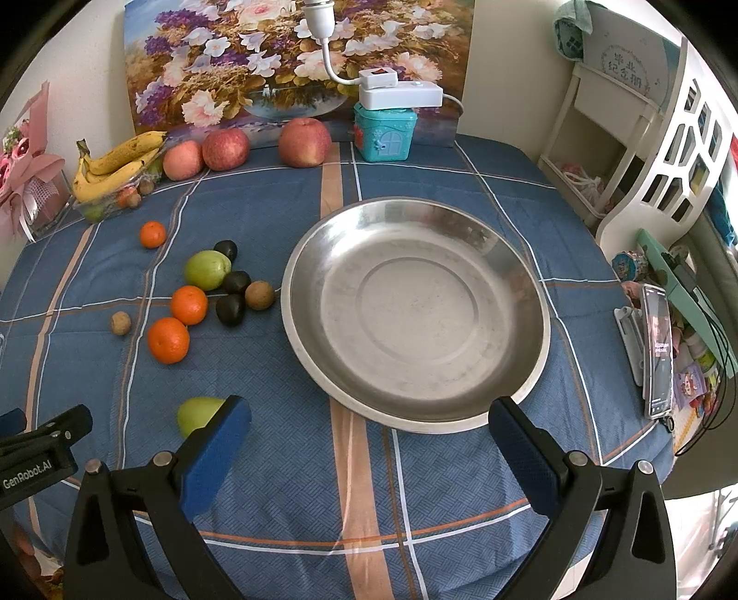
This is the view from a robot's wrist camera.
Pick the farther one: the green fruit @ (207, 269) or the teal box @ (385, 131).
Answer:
teal box
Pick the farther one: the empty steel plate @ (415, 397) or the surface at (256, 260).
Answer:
surface at (256, 260)
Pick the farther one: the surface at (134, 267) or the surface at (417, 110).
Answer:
surface at (417, 110)
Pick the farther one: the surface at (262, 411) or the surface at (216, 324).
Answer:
surface at (216, 324)
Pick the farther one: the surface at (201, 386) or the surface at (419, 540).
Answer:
surface at (201, 386)
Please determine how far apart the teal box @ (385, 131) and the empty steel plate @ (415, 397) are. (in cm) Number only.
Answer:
35.2
